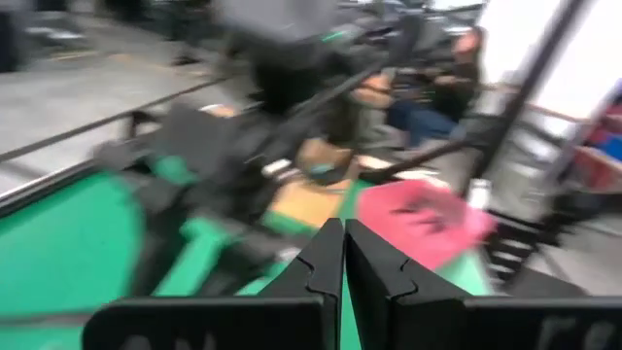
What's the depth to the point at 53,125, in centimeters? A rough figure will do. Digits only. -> 212
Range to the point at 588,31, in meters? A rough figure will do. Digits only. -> 3.13
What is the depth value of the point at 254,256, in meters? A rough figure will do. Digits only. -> 0.18
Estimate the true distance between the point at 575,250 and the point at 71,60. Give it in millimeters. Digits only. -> 5093
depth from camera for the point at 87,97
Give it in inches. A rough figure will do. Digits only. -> 103
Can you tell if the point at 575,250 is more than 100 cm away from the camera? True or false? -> True.
